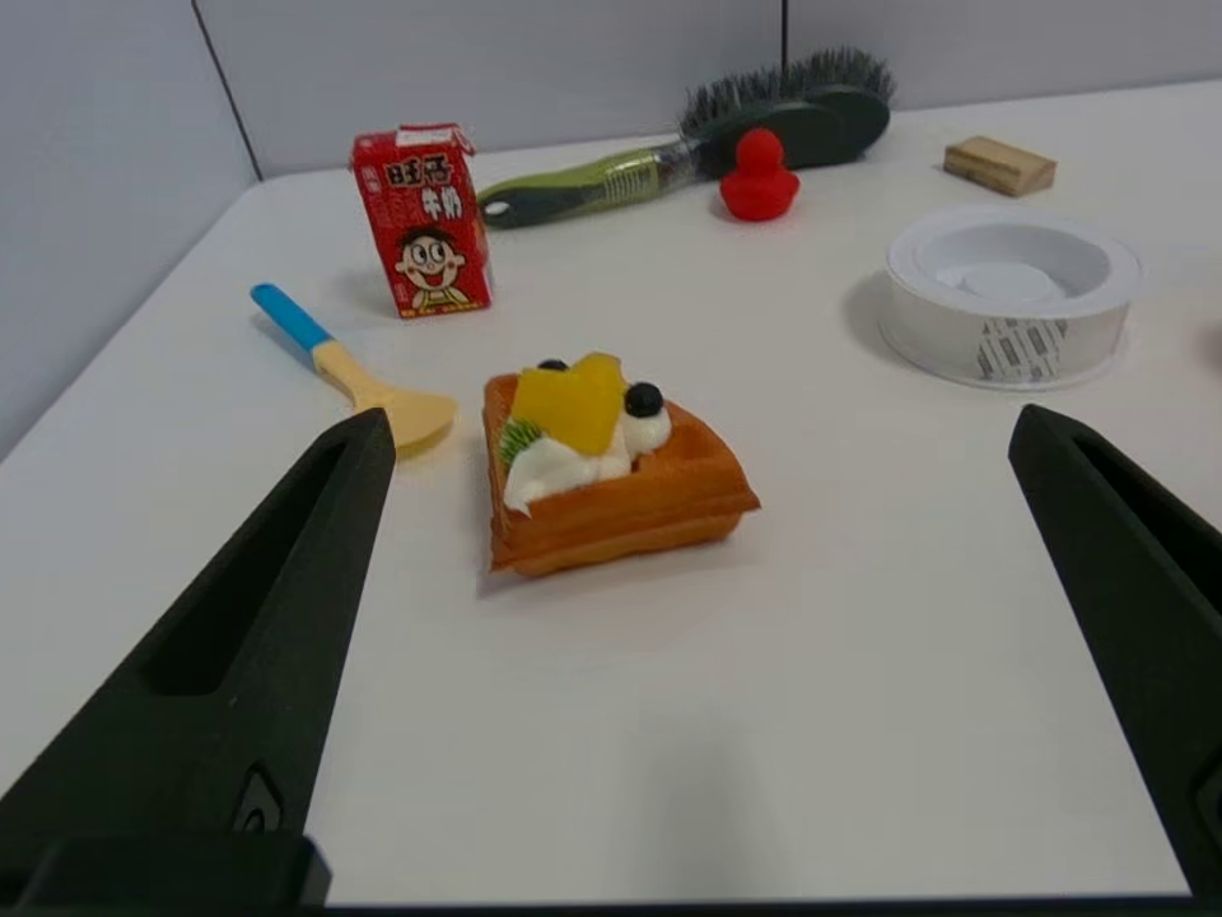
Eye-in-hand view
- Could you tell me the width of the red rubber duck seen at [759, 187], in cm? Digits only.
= 4.0
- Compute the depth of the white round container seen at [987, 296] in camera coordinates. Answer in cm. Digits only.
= 35.3
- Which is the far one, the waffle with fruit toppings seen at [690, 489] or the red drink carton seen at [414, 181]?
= red drink carton
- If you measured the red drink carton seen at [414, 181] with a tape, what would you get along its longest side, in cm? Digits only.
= 9.0
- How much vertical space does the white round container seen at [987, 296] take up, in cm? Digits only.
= 3.2
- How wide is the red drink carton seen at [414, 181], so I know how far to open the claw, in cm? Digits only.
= 5.3
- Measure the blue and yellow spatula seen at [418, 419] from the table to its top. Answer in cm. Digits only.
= 2.1
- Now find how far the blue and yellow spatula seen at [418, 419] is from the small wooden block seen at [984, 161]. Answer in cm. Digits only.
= 37.3
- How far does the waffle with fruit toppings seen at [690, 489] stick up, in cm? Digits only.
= 3.4
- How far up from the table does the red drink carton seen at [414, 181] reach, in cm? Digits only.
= 8.5
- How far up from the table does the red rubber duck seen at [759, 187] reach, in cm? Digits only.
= 4.2
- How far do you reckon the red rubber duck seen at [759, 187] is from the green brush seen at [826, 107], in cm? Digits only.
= 9.4
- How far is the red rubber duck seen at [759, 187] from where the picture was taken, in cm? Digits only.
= 46.8
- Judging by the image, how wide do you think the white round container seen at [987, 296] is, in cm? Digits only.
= 9.6
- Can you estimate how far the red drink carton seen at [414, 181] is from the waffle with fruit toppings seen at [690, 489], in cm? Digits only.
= 22.5
